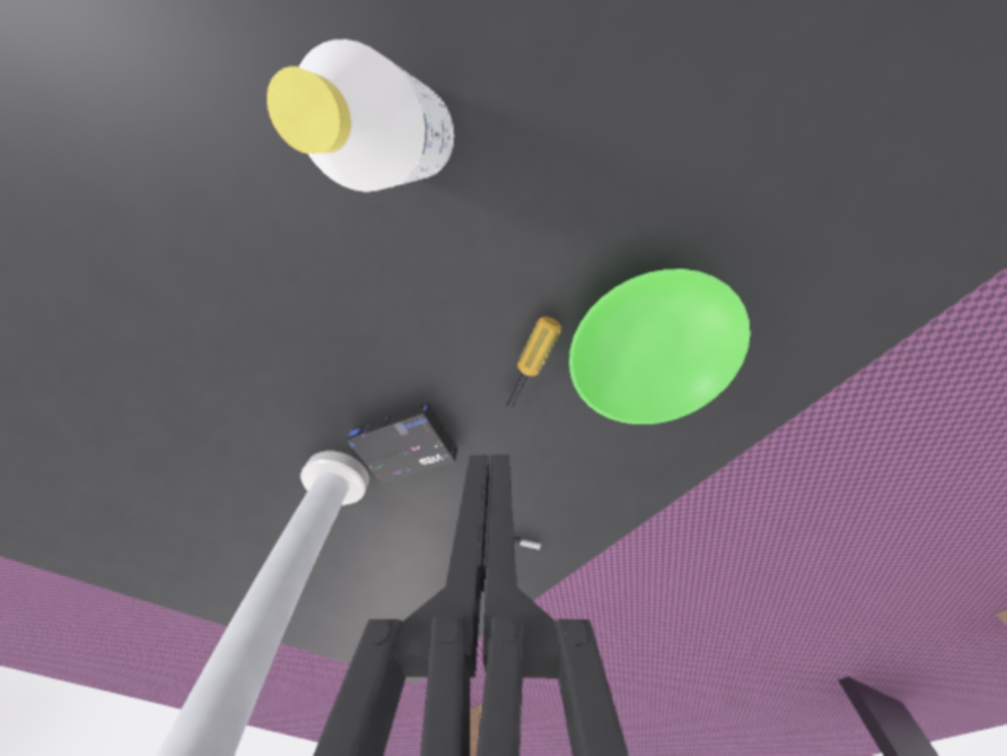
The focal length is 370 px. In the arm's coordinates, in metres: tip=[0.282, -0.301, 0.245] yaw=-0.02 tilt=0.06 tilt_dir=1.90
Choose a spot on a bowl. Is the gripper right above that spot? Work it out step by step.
Bowl: at (660, 347)
Spot straight below the gripper: (510, 262)
Gap right in the image ~ 0.164 m
Gap up in the image ~ -0.096 m
Image right, in the arm's axes = (cos(yaw), sin(yaw)) = (cos(-0.02), sin(-0.02)) = (1.000, -0.020)
Image up, in the arm's axes = (-sin(yaw), cos(yaw)) = (0.020, 1.000)
Move = gap right * image right + gap up * image up = 0.164 * (1.000, -0.020) + (-0.096) * (0.020, 1.000) = (0.162, -0.099) m
Target = tip + move = (0.282, -0.301) + (0.162, -0.099) = (0.444, -0.400) m
Length of the move = sqrt(0.162**2 + (-0.099)**2) = 0.190 m
Lined up (within 0.02 m)? 0.190 >= 0.02, so no
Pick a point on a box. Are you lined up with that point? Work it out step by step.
Box: at (403, 443)
Spot straight below the gripper: (510, 262)
Gap right in the image ~ -0.141 m
Gap up in the image ~ -0.216 m
Image right, in the arm's axes = (cos(yaw), sin(yaw)) = (cos(-0.02), sin(-0.02)) = (1.000, -0.020)
Image up, in the arm's axes = (-sin(yaw), cos(yaw)) = (0.020, 1.000)
Move = gap right * image right + gap up * image up = -0.141 * (1.000, -0.020) + (-0.216) * (0.020, 1.000) = (-0.145, -0.213) m
Target = tip + move = (0.282, -0.301) + (-0.145, -0.213) = (0.137, -0.514) m
Length of the move = sqrt((-0.145)**2 + (-0.213)**2) = 0.258 m
Lined up (within 0.02 m)? 0.258 >= 0.02, so no
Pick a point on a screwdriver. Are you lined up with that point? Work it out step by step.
Screwdriver: at (535, 352)
Spot straight below the gripper: (510, 262)
Gap right in the image ~ 0.025 m
Gap up in the image ~ -0.089 m
Image right, in the arm's axes = (cos(yaw), sin(yaw)) = (cos(-0.02), sin(-0.02)) = (1.000, -0.020)
Image up, in the arm's axes = (-sin(yaw), cos(yaw)) = (0.020, 1.000)
Move = gap right * image right + gap up * image up = 0.025 * (1.000, -0.020) + (-0.089) * (0.020, 1.000) = (0.023, -0.089) m
Target = tip + move = (0.282, -0.301) + (0.023, -0.089) = (0.305, -0.390) m
Length of the move = sqrt(0.023**2 + (-0.089)**2) = 0.092 m
Lined up (within 0.02 m)? 0.092 >= 0.02, so no
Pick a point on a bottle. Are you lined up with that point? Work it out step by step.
Bottle: at (368, 120)
Spot straight below the gripper: (510, 262)
Gap right in the image ~ -0.063 m
Gap up in the image ~ 0.110 m
Image right, in the arm's axes = (cos(yaw), sin(yaw)) = (cos(-0.02), sin(-0.02)) = (1.000, -0.020)
Image up, in the arm's axes = (-sin(yaw), cos(yaw)) = (0.020, 1.000)
Move = gap right * image right + gap up * image up = -0.063 * (1.000, -0.020) + 0.110 * (0.020, 1.000) = (-0.061, 0.111) m
Target = tip + move = (0.282, -0.301) + (-0.061, 0.111) = (0.221, -0.190) m
Length of the move = sqrt((-0.061)**2 + 0.111**2) = 0.127 m
Lined up (within 0.02 m)? 0.127 >= 0.02, so no
